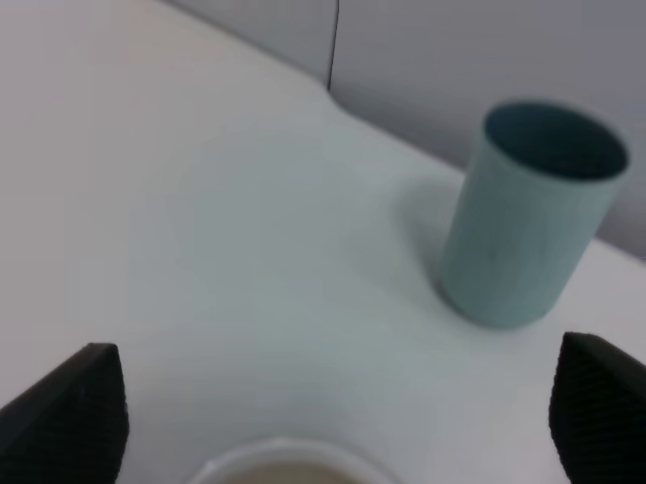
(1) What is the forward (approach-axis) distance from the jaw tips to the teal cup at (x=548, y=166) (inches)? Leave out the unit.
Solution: 8.4
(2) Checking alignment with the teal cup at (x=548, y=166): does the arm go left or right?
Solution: right
